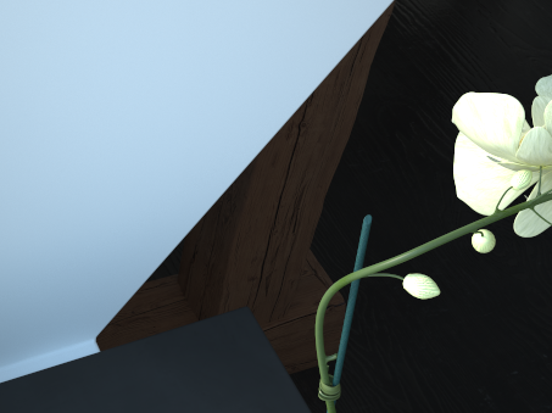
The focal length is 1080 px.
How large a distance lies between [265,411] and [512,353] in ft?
4.51

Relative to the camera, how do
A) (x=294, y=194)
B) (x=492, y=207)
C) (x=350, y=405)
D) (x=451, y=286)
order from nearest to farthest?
(x=492, y=207), (x=294, y=194), (x=350, y=405), (x=451, y=286)

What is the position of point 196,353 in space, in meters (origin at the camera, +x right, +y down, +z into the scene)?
(-0.06, 0.11, 0.78)

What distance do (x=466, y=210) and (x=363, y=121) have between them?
0.34 metres

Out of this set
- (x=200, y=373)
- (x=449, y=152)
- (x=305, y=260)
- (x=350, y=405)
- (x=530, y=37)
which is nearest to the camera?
(x=200, y=373)

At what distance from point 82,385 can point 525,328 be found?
1.48 m

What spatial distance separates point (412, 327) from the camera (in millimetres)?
2068

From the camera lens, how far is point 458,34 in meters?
2.79

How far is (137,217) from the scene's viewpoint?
72 cm

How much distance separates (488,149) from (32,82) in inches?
14.2

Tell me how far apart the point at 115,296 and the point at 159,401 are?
8 cm

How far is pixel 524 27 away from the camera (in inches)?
112

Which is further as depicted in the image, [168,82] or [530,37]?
[530,37]

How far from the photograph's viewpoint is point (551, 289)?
2.17 m

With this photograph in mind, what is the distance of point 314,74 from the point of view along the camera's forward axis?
702 mm

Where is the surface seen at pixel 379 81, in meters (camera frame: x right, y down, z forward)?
(0.25, -0.30, 2.62)

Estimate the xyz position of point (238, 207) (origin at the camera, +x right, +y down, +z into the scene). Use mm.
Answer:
(-58, 2, 1637)

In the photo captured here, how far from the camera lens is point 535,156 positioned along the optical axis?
11.6 inches

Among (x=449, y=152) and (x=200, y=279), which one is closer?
(x=200, y=279)

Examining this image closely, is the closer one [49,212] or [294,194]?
[49,212]

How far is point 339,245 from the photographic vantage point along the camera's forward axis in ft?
7.24

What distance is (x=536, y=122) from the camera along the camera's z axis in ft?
1.06

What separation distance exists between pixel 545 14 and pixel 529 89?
352 millimetres
